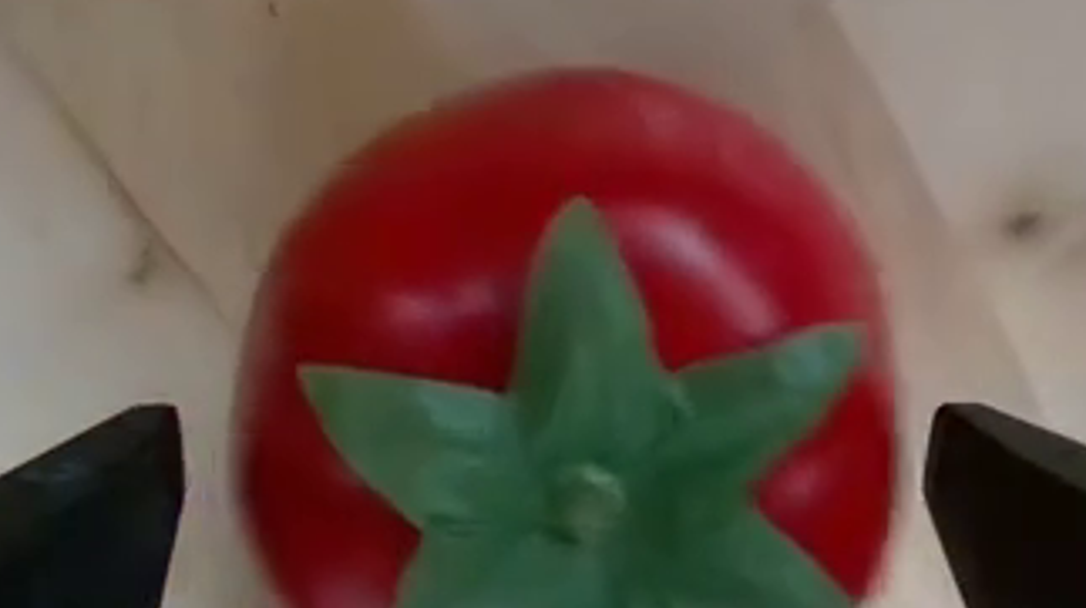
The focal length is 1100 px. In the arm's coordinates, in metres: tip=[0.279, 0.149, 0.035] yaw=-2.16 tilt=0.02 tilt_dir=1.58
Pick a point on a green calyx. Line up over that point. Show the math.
Green calyx: pixel (569, 485)
Spot straight below the gripper: (588, 467)
Gap right in the picture ≈ -0.003 m
Gap up in the picture ≈ 0.008 m
Picture right, in the arm's axes = (cos(yaw), sin(yaw)) = (cos(-2.16), sin(-2.16)) = (-0.556, -0.831)
Picture up, in the arm's axes = (-sin(yaw), cos(yaw)) = (0.831, -0.556)
Move = gap right × picture right + gap up × picture up = -0.003 × (-0.556, -0.831) + 0.008 × (0.831, -0.556) = (0.008, -0.002) m
New position = tip + move = (0.279, 0.149) + (0.008, -0.002) = (0.287, 0.147) m
Length of the move = √(0.008² + (-0.002)²) = 0.008 m
Already lined up (within 0.02 m)? 0.008 < 0.02, so yes
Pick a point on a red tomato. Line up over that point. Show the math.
Red tomato: pixel (391, 290)
Spot straight below the gripper: (588, 467)
Gap right in the picture ≈ -0.018 m
Gap up in the picture ≈ 0.020 m
Picture right, in the arm's axes = (cos(yaw), sin(yaw)) = (cos(-2.16), sin(-2.16)) = (-0.556, -0.831)
Picture up, in the arm's axes = (-sin(yaw), cos(yaw)) = (0.831, -0.556)
Move = gap right × picture right + gap up × picture up = -0.018 × (-0.556, -0.831) + 0.020 × (0.831, -0.556) = (0.027, 0.004) m
New position = tip + move = (0.279, 0.149) + (0.027, 0.004) = (0.306, 0.153) m
Length of the move = √(0.027² + 0.004²) = 0.027 m
Already lined up (within 0.02 m)? 0.027 ≥ 0.02, so no
